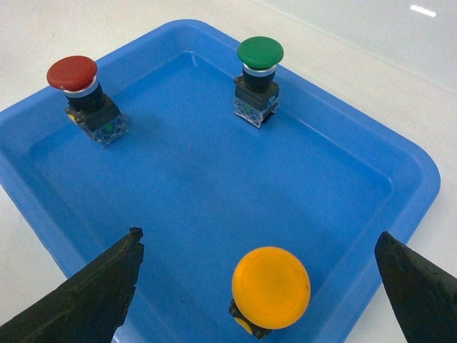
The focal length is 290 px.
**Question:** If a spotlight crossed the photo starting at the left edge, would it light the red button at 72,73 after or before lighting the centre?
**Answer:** before

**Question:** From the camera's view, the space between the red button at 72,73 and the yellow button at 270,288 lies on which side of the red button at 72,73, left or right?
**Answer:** right

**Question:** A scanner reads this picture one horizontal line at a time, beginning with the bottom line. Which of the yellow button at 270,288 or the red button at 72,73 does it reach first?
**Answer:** the yellow button

